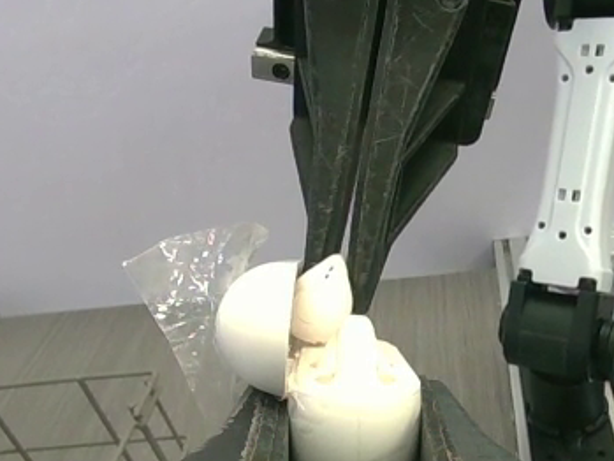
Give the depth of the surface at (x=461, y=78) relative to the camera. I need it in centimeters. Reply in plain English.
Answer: The surface at (x=461, y=78) has a depth from the camera of 20.2cm.
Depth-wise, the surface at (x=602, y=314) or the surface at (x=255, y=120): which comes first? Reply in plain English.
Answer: Checking the surface at (x=602, y=314) against the surface at (x=255, y=120), the one with less depth is the surface at (x=602, y=314).
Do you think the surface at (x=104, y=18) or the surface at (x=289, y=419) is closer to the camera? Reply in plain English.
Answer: The nearer to the camera, of the surface at (x=104, y=18) and the surface at (x=289, y=419), is the surface at (x=289, y=419).
